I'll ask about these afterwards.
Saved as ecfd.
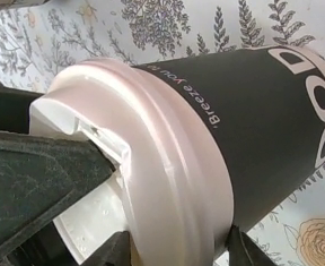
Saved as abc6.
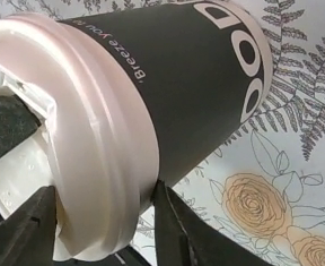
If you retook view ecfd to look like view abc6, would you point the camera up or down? down
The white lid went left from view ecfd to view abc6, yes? yes
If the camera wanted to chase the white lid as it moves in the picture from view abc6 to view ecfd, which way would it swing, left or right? right
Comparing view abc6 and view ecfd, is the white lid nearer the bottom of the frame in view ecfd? yes
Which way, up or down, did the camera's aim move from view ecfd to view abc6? down
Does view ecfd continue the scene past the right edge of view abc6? no
